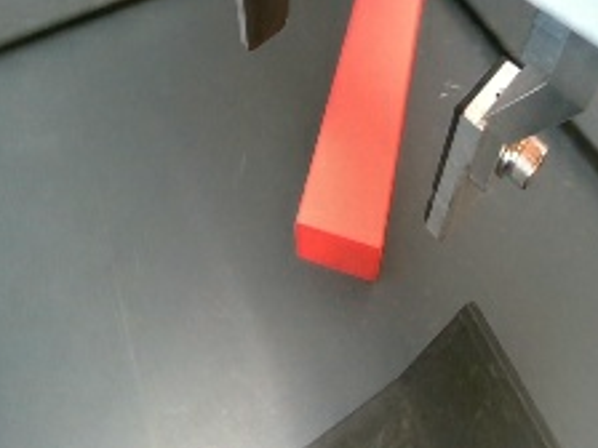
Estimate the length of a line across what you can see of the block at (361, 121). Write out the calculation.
True span: about 4.0 cm
Endpoints: (323, 114), (401, 130)
Apparent span = sqrt((401 - 323)^2 + (130 - 114)^2) = 80 px
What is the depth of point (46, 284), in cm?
20.2
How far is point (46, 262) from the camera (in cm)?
20.7
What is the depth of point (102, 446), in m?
0.171
